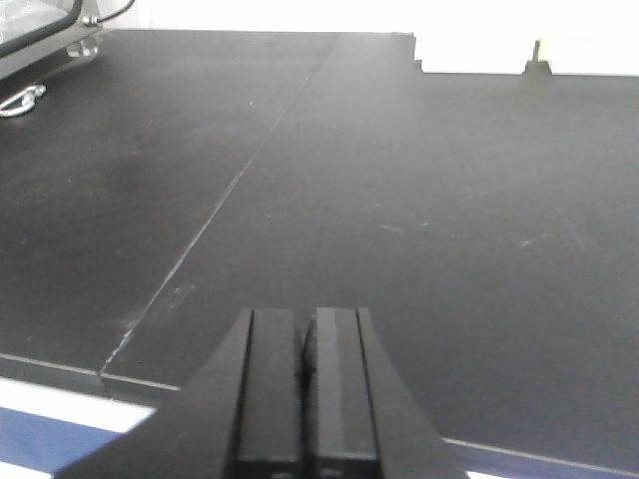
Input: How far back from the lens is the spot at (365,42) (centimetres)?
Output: 81.3 cm
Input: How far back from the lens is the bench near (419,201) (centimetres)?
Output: 40.3 cm
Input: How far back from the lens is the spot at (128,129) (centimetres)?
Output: 56.4 cm
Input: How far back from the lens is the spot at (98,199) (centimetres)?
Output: 43.7 cm
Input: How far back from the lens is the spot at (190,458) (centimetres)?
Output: 6.6 cm
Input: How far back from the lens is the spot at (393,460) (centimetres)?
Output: 6.9 cm
